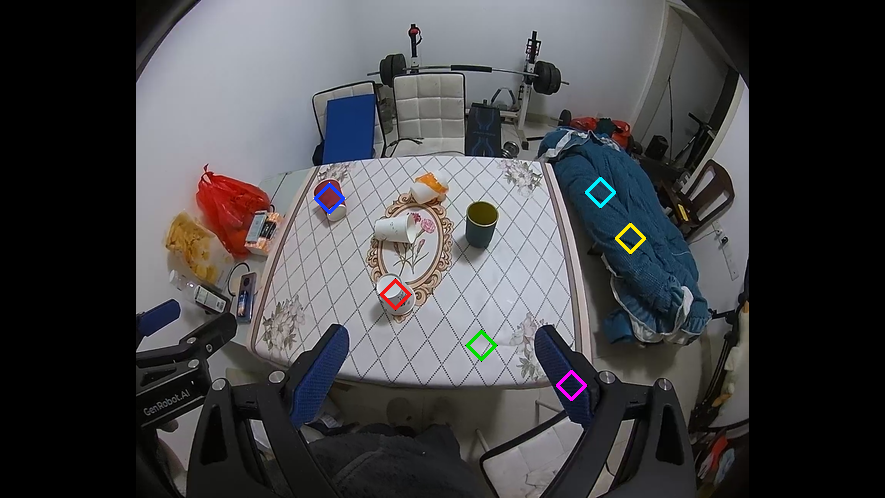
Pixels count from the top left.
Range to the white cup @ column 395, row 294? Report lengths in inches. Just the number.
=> 17.8
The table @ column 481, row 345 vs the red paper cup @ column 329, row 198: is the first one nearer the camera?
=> Yes
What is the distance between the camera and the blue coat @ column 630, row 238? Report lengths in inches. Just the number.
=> 37.1
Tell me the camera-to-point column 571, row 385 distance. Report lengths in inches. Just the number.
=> 2.9
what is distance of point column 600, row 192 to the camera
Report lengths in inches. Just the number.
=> 45.6
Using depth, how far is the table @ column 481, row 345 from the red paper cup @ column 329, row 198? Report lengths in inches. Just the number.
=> 22.0
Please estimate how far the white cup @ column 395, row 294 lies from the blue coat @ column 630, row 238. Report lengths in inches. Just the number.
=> 47.6
